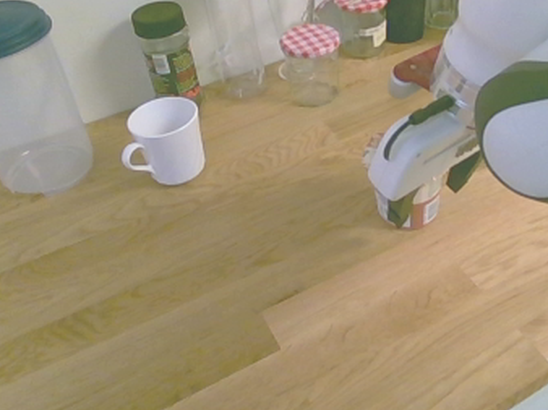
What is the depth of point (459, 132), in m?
0.559
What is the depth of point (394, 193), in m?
0.560
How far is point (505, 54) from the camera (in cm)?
48.0
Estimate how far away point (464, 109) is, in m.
0.530
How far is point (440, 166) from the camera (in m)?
0.589
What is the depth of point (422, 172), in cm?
56.9
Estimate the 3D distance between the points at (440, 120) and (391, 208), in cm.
15.3
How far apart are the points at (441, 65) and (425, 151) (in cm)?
7.3
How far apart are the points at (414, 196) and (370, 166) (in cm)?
8.3
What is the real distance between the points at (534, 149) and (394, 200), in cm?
27.5
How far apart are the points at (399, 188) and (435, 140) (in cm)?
5.7
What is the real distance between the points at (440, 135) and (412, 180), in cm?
5.4
